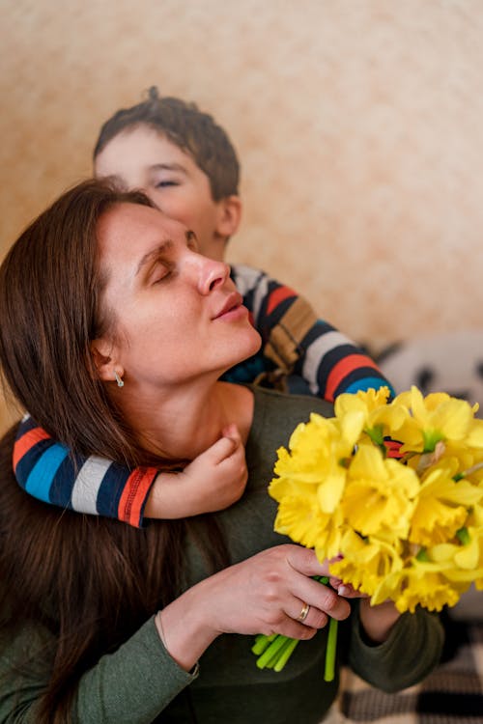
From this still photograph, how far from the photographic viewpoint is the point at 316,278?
114cm

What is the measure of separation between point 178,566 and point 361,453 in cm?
40

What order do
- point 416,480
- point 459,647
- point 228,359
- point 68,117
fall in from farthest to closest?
point 459,647 → point 68,117 → point 228,359 → point 416,480

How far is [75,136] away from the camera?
3.00 feet

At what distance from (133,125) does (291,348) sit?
362 mm

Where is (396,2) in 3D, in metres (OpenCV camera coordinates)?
(0.22, -0.51, 0.98)

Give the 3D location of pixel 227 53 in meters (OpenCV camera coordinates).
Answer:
(-0.02, -0.44, 0.97)

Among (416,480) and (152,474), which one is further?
(152,474)

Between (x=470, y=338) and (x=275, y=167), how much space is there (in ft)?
1.70

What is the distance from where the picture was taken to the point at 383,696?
38.9 inches

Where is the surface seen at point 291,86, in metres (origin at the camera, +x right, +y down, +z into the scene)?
(0.07, -0.40, 1.01)

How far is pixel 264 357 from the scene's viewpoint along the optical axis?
1.00 meters

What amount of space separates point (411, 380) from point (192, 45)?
0.74 metres

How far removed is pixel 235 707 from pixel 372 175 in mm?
781

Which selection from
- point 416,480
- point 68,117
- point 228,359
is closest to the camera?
point 416,480

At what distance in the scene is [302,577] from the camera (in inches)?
26.3

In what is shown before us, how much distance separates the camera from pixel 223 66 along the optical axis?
978 millimetres

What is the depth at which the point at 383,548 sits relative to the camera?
52 cm

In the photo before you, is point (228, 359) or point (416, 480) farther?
point (228, 359)

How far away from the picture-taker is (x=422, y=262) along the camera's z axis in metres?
1.15

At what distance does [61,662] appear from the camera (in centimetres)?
79

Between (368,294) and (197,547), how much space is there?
55 cm

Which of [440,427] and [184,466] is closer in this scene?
[440,427]
